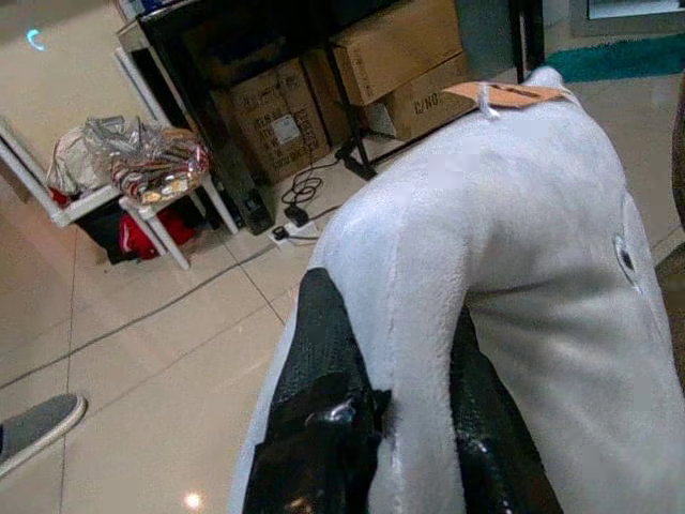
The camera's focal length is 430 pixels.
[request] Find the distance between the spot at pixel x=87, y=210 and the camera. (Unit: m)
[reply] approximately 1.46 m
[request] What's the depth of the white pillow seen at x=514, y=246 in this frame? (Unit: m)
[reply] approximately 0.09 m
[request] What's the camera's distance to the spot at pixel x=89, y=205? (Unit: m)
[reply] approximately 1.46 m
